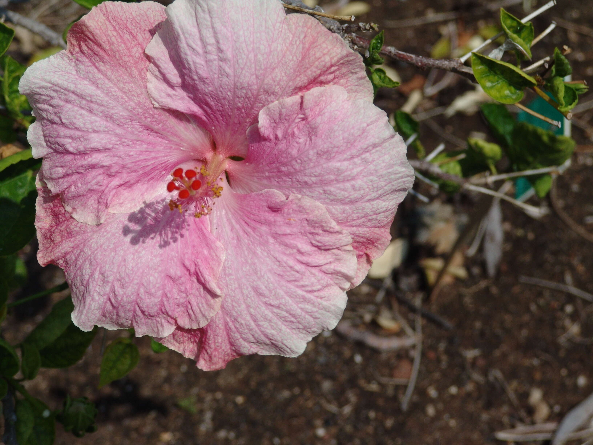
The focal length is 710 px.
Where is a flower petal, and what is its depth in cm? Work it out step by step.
Position in the image: (273, 279)
Edge pixels: (217, 368), (317, 202)
Apparent span = √((317 − 217)² + (368 − 202)²) = 194 px
Real span ≈ 7.2 cm
Depth = focal length × real span / apparent span = 710 × 7.2 / 194 = 26.4 cm
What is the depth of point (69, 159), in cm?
25.2
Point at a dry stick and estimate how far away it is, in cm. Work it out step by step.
Position in the image: (418, 60)
Edge pixels: (352, 41), (473, 73)
Apparent span = √((473 − 352)² + (73 − 41)²) = 125 px
Real span ≈ 4.9 cm
Depth = focal length × real span / apparent span = 710 × 4.9 / 125 = 27.8 cm
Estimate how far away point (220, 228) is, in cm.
28.0
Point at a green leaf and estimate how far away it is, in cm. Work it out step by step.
Position in the image: (500, 79)
Edge pixels: (471, 62), (523, 92)
Apparent span = √((523 − 471)² + (92 − 62)²) = 60 px
Real span ≈ 2.2 cm
Depth = focal length × real span / apparent span = 710 × 2.2 / 60 = 26.0 cm
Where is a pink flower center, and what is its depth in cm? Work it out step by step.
Position in the image: (196, 188)
Edge pixels: (171, 209), (225, 164)
Apparent span = √((225 − 171)² + (209 − 164)²) = 70 px
Real span ≈ 2.7 cm
Depth = focal length × real span / apparent span = 710 × 2.7 / 70 = 27.4 cm
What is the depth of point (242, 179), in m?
0.28
